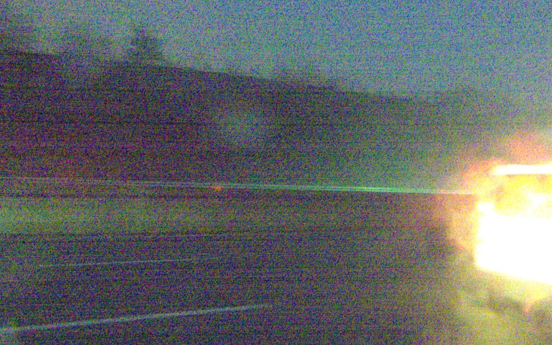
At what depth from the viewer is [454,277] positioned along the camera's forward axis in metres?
4.26

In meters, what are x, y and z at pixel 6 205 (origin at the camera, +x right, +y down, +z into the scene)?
(-6.73, 0.83, 13.03)

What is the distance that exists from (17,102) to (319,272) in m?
45.9

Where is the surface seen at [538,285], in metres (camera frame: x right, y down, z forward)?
(2.50, 1.03, 4.18)

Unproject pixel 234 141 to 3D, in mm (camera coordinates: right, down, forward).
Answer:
(-3843, -2828, 46307)

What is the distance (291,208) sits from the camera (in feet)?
51.0

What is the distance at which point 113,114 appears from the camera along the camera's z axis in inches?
1665

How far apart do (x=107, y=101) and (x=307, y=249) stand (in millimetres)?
41593

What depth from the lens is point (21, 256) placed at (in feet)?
30.0

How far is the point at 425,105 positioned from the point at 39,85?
1679 inches

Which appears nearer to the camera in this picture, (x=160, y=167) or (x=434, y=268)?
(x=434, y=268)

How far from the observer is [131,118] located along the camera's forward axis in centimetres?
4233

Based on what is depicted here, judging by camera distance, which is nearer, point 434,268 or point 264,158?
point 434,268

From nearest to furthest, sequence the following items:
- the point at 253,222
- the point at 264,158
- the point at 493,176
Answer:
the point at 493,176 < the point at 253,222 < the point at 264,158

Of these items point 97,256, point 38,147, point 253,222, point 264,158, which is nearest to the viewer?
point 97,256

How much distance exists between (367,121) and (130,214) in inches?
1631

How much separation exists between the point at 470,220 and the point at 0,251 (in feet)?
29.4

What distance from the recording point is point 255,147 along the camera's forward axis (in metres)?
46.2

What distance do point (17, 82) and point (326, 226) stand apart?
40211mm

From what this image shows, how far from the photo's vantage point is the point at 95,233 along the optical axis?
1331cm

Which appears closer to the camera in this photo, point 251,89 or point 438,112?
point 251,89

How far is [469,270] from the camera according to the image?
4.15m

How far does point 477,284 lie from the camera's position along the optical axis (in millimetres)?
4114
